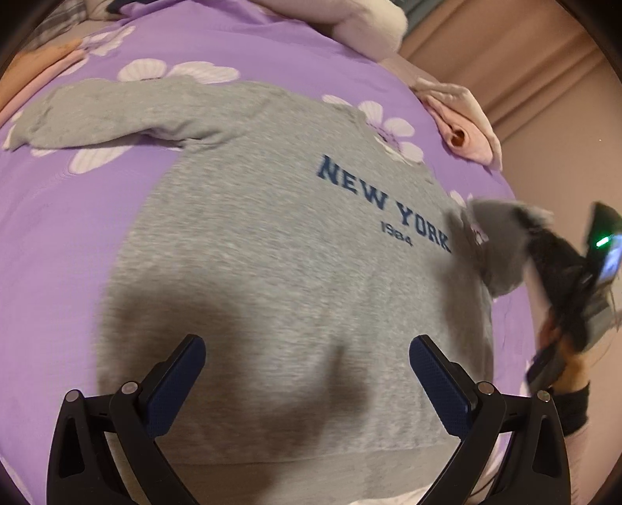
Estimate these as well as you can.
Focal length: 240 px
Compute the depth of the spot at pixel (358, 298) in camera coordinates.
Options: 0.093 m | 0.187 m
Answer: 0.187 m
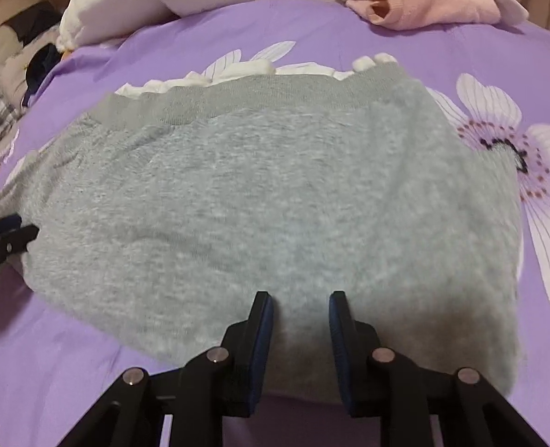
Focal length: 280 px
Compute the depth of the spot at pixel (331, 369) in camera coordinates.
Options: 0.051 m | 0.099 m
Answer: 0.099 m
